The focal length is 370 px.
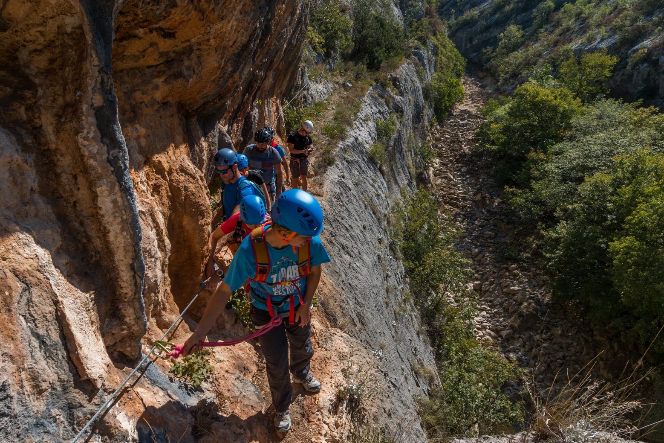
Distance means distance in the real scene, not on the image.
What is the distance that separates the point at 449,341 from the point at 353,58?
562 inches

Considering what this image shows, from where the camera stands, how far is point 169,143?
4771mm

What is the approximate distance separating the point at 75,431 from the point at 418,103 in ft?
76.4

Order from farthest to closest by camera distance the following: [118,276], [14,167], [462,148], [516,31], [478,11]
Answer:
1. [478,11]
2. [516,31]
3. [462,148]
4. [118,276]
5. [14,167]

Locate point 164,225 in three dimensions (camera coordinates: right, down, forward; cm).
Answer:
(-192, 5, 422)

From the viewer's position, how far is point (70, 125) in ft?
9.02

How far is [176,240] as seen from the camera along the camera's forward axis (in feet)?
15.8

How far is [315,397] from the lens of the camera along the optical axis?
4.29m

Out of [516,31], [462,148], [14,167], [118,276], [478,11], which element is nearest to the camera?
[14,167]

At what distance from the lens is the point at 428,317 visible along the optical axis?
465 inches

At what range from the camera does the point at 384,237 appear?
1179cm

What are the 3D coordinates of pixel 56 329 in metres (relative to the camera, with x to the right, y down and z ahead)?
(-1.84, 0.72, 2.42)

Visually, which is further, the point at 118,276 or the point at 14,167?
the point at 118,276

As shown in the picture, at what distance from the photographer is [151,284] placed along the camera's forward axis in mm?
3691

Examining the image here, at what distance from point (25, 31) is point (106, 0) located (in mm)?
595

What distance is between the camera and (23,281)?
2.29 meters

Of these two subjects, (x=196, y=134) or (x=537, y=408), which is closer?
(x=537, y=408)

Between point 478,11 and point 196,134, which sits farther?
point 478,11

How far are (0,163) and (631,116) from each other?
82.1ft

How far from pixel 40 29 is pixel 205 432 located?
3.49 meters

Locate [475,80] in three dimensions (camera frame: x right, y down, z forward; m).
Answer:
(17.35, -17.04, 45.47)

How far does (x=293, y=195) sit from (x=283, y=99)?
873 centimetres

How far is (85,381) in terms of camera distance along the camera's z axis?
2.52 m
